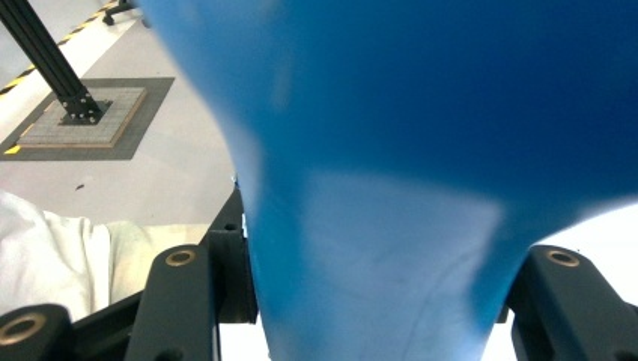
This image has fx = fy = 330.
**Find the distance between the spot at (461, 110) and the camera.**
0.042 m

**I need to know which of the blue bottle seen at (391, 151) and the spot at (527, 318) is farther from the camera.**
the spot at (527, 318)

**The spot at (35, 181) is how far from the camera?**
1.356 m

